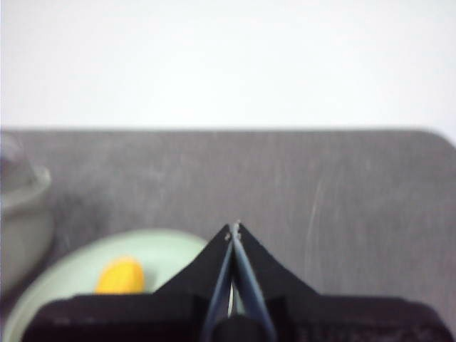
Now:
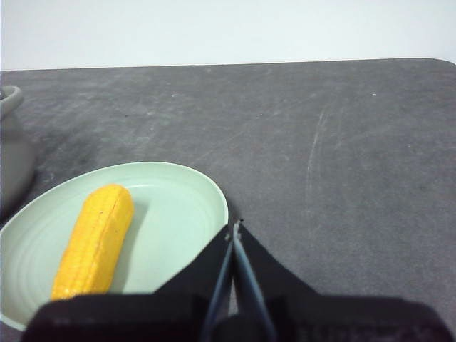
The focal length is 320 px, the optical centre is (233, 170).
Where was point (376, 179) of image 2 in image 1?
[370, 253]
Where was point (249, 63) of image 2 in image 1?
[252, 129]
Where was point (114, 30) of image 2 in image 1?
[129, 97]
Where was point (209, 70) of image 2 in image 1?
[214, 134]
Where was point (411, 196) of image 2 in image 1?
[402, 271]
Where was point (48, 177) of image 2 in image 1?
[65, 242]
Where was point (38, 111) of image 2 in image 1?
[55, 172]
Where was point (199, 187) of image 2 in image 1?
hidden
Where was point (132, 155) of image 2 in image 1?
[143, 221]
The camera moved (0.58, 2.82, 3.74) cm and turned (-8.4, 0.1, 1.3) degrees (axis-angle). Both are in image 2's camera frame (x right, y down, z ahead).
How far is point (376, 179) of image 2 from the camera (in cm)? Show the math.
Match in image 1: (370, 253)
Lens distortion: small
Without the rotation = (370, 253) rotated by (8.4, -0.1, -1.3) degrees = (367, 201)
Parallax in y = 201 - 179 = 22 px
Pixels from centre = 201 - 170 = 31 px
Depth = (focal length * move down - pixels from centre * move ahead) / parallax = (320 * 2.82 - 31 * 3.74) / 22 = (902.4 - 115.94) / 22 = 786.46 / 22 = 35.7 cm
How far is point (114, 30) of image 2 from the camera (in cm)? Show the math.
Match in image 1: (129, 97)
Lens distortion: small
Without the rotation = (129, 97) rotated by (8.4, -0.1, -1.3) degrees = (121, 48)
Parallax in y = 48 - 30 = 18 px
Pixels from centre = 48 - 170 = -122 px
Depth = (focal length * move down - pixels from centre * move ahead) / parallax = (320 * 2.82 - (-122) * 3.74) / 18 = (902.4 - (-456.28)) / 18 = 1358.68 / 18 = 75.5 cm
